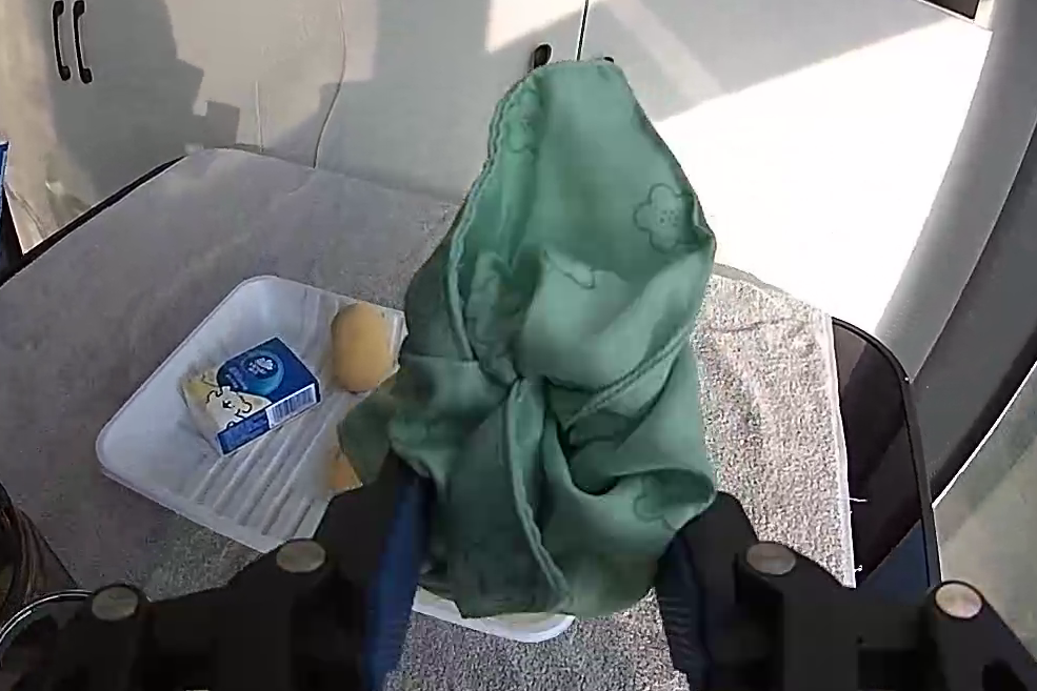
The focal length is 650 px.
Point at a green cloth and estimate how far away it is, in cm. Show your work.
Location: (543, 390)
Endpoints: (414, 277), (701, 419)
Size in pixels = √((701 − 414)² + (419 − 277)²) = 320 px
Real size ≈ 5.3 cm
Distance = focal length × real size / size in pixels = 650 × 5.3 / 320 = 10.8 cm
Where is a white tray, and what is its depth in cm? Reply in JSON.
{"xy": [263, 495], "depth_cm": 32.7}
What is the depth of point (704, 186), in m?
0.63
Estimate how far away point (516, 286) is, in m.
0.11
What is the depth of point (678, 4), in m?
0.54
